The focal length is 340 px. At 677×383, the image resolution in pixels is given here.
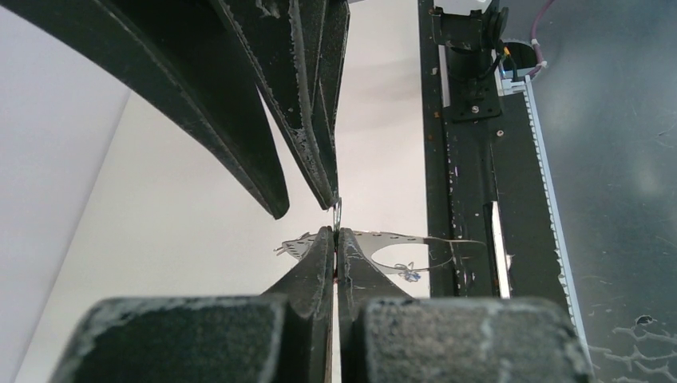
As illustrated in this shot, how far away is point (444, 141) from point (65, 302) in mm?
729

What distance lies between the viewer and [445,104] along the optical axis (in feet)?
1.803

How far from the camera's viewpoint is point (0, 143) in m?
0.600

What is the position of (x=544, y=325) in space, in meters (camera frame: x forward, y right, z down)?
(0.033, 0.020, 0.013)

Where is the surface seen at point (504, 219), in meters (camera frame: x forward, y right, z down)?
(0.445, 0.213, 0.035)

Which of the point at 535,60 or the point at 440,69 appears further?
the point at 440,69

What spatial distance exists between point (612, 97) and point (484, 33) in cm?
20.4

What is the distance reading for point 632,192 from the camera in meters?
0.411

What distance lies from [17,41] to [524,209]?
913 mm

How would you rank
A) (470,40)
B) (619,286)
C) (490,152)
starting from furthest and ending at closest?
(490,152) → (470,40) → (619,286)

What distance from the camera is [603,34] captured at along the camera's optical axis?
20.12 inches

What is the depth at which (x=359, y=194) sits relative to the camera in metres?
0.532

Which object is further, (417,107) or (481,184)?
(417,107)

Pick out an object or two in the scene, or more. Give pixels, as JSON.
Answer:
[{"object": "keyring", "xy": [337, 215]}]

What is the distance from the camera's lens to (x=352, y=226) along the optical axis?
0.514 metres

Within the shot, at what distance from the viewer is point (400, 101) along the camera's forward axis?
22.90 inches

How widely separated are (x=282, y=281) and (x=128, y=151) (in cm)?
81.0

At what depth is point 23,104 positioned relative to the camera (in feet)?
2.085
